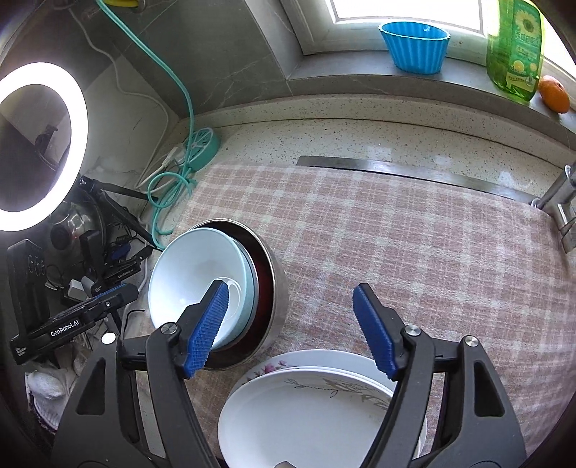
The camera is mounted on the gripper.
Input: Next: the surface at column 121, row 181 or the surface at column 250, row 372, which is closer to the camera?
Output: the surface at column 250, row 372
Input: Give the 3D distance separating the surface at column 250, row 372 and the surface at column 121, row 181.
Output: 49.8 centimeters
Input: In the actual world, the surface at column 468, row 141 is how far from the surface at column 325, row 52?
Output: 31.0 centimeters
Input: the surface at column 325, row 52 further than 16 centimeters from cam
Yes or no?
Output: yes
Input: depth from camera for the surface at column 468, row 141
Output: 24.7 centimeters
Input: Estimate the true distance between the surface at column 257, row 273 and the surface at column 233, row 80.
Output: 37.8 centimeters
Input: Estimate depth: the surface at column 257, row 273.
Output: 16.9 centimeters
